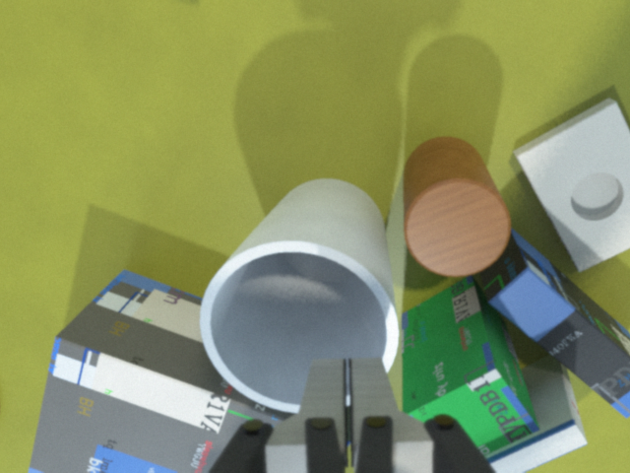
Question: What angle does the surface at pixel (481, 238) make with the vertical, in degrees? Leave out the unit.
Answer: 90

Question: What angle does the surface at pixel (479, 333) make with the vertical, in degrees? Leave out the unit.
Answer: 0

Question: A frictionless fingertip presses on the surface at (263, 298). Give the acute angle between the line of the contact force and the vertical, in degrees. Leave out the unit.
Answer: 86

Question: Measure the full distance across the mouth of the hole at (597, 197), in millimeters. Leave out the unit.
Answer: 22

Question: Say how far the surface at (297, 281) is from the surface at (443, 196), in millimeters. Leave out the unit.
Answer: 101

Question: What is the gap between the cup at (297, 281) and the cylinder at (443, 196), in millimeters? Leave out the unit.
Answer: 10

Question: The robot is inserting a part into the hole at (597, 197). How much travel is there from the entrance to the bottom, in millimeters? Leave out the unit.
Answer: 6

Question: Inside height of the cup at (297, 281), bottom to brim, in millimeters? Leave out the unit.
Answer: 83

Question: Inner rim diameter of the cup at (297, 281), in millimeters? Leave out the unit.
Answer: 59

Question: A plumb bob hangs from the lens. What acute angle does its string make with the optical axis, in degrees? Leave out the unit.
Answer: 24

